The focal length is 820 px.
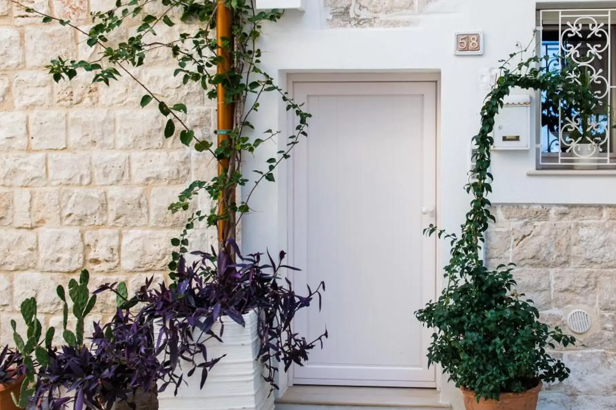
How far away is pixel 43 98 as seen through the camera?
4.89 metres

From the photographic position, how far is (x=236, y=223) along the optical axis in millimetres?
4797

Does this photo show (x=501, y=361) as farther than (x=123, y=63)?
No

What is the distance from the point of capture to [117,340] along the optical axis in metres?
4.35

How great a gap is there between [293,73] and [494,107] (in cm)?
126

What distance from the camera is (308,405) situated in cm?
488

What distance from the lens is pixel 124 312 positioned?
14.8 feet

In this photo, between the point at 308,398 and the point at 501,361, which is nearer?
the point at 501,361

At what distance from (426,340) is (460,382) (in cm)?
80

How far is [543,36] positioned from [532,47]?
0.11 m

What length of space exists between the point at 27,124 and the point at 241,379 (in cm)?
200

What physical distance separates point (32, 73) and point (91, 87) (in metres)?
0.37

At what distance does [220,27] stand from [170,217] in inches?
44.7

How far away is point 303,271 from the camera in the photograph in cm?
509

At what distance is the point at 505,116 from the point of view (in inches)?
178

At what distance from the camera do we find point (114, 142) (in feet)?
15.9

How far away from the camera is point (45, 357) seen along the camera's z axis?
14.5ft

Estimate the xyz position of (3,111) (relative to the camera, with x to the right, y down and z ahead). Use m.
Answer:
(-1.79, -0.55, 4.93)

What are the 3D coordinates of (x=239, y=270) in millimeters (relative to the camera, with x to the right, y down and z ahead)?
(-365, 350, 4441)

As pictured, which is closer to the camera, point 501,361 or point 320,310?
point 501,361

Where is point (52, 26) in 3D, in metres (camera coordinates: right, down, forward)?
(-1.50, -1.05, 4.85)
